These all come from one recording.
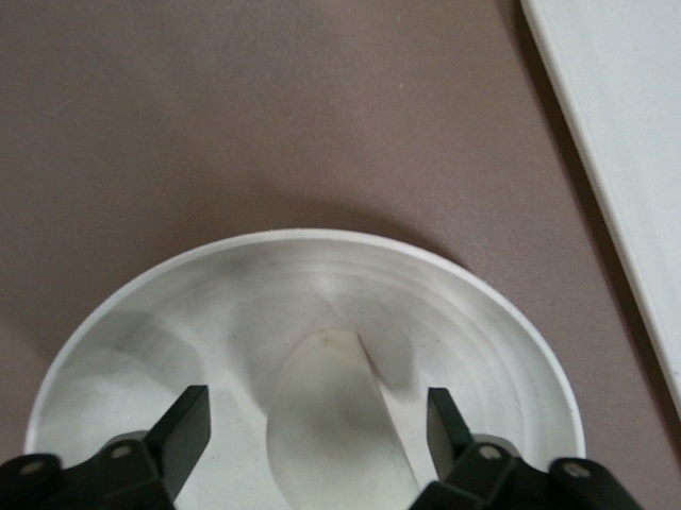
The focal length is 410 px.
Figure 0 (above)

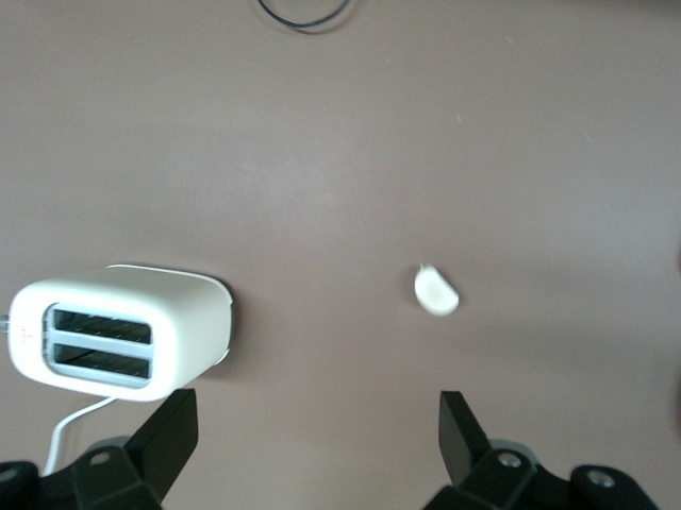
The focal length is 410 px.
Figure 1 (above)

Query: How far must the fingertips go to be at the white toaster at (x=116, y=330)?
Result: approximately 42.8 cm
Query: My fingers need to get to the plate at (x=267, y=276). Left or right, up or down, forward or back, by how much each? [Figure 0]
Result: left 1.7 cm, then up 5.7 cm, then back 1.2 cm
